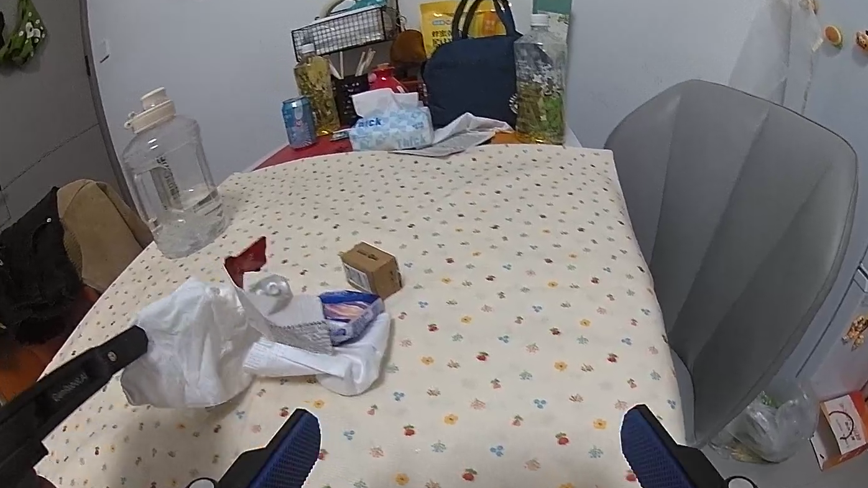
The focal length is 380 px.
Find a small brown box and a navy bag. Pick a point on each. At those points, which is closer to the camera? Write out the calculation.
Small brown box: pixel (370, 270), depth ≈ 29.1 cm
Navy bag: pixel (470, 74), depth ≈ 61.8 cm
Comparison: 29.1 < 61.8
Closer: small brown box
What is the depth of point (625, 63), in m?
0.83
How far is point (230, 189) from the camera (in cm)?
58.4
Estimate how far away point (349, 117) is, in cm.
85.6
